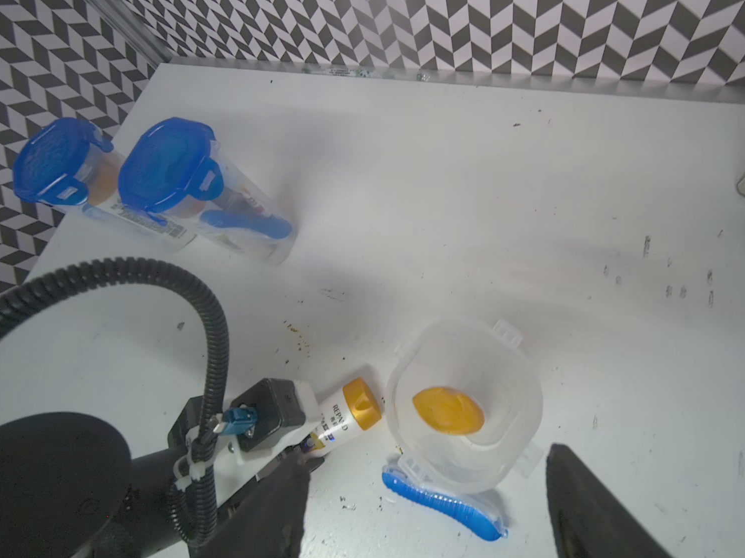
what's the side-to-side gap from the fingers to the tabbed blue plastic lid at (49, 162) 0.339 m to the left to line up with the tabbed blue plastic lid at (49, 162).
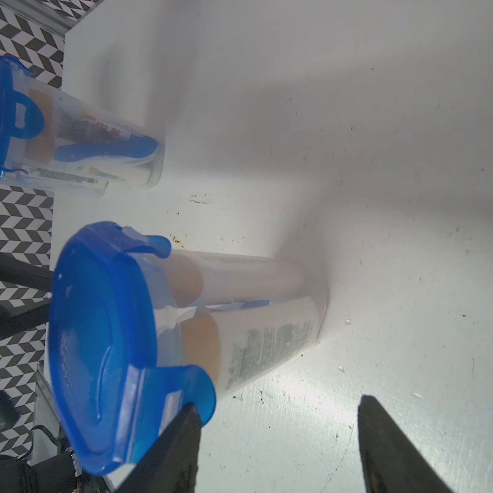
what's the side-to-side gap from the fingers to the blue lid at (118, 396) 0.049 m to the left to line up with the blue lid at (118, 396).
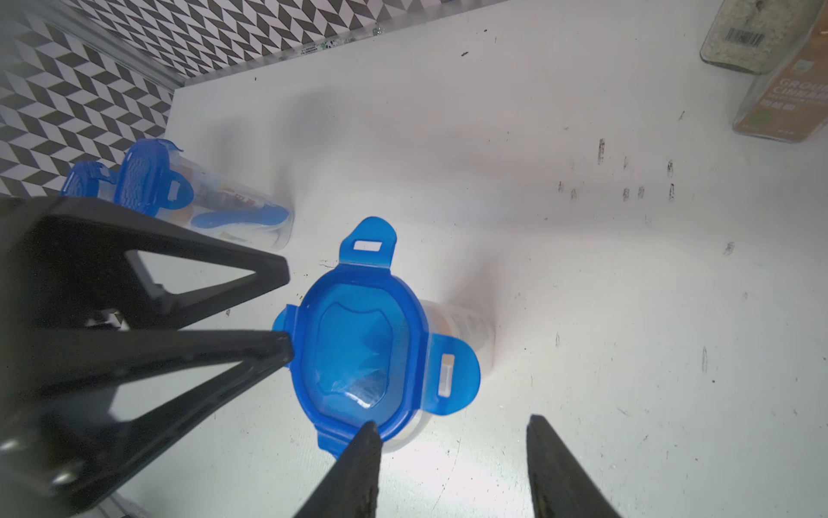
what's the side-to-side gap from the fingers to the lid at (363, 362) 0.037 m to the left to line up with the lid at (363, 362).
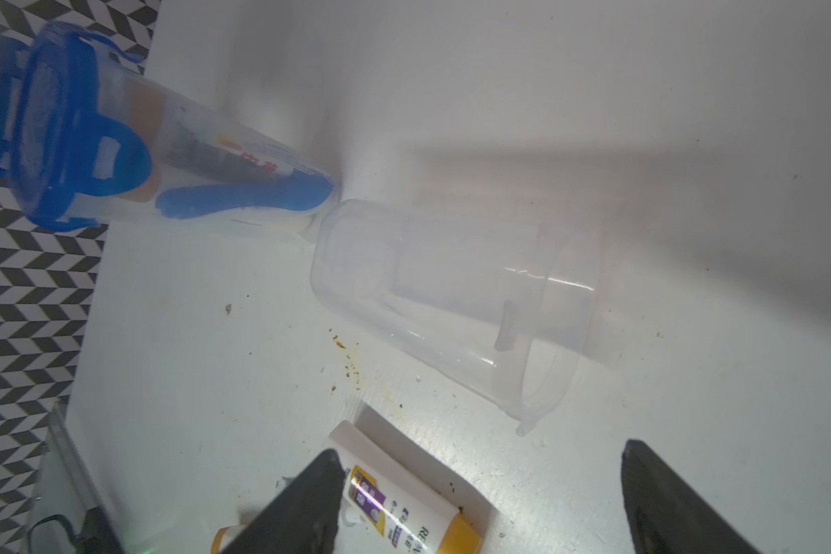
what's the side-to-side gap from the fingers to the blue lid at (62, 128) 0.167 m to the left to line up with the blue lid at (62, 128).
